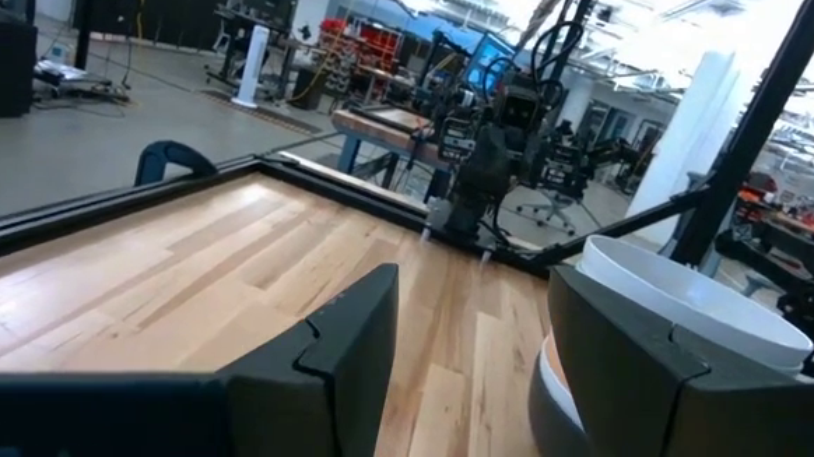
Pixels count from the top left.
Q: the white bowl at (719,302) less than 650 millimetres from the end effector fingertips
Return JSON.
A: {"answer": true}
